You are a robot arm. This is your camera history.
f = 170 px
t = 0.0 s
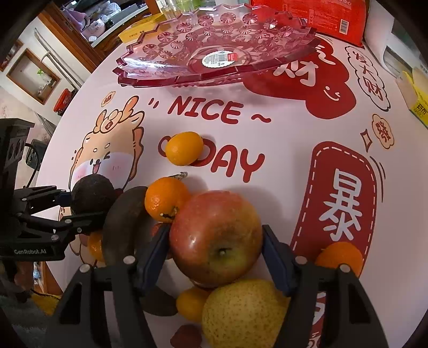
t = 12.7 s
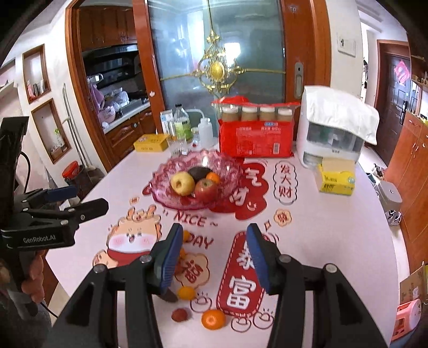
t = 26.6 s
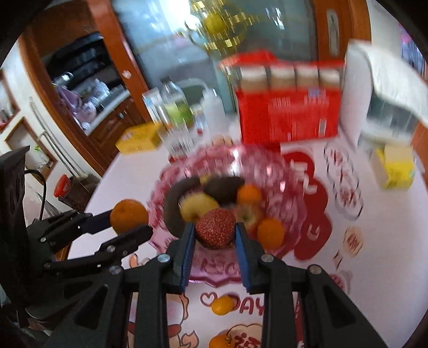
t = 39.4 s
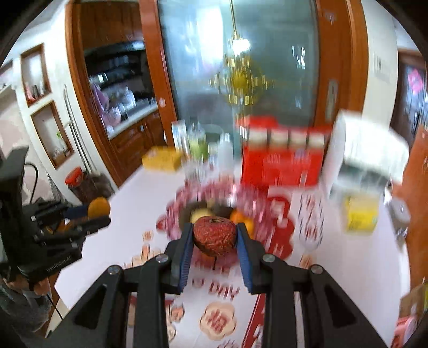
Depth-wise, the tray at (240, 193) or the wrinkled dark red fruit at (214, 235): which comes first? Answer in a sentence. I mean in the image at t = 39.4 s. For the tray at (240, 193) versus the wrinkled dark red fruit at (214, 235), closer to the camera is the wrinkled dark red fruit.
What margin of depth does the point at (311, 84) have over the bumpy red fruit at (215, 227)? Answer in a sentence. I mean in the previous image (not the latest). Behind the bumpy red fruit at (215, 227), at a greater camera distance, sits the point at (311, 84), by 15.9 centimeters.
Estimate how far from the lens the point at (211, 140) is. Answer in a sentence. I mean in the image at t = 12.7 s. The camera sees the point at (211, 140) at a depth of 70.0 centimeters.
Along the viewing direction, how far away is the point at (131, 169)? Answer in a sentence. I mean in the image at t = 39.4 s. The point at (131, 169) lies at roughly 149.1 centimeters from the camera.
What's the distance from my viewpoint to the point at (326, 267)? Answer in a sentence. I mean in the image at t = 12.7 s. The scene depth at the point at (326, 267) is 6.2 centimeters.
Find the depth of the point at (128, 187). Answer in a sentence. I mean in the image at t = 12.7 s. The camera sees the point at (128, 187) at a depth of 56.4 centimeters.
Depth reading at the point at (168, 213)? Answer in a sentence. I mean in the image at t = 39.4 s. The point at (168, 213) has a depth from the camera of 51.3 centimeters.
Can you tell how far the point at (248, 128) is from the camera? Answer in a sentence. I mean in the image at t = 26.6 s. The camera sees the point at (248, 128) at a depth of 36.7 centimeters.
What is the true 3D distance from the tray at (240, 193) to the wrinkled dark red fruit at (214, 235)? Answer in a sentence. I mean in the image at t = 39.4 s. Measured point to point, the tray at (240, 193) and the wrinkled dark red fruit at (214, 235) are 38.6 centimeters apart.
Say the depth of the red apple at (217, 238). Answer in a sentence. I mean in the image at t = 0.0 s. The red apple at (217, 238) is at a depth of 8.7 centimeters.
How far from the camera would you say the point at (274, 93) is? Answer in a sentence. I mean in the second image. In camera coordinates, the point at (274, 93) has a depth of 58.2 centimeters.
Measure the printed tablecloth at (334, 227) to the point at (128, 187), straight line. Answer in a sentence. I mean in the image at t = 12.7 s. A string stretched from the printed tablecloth at (334, 227) to the point at (128, 187) would measure 70.3 centimeters.
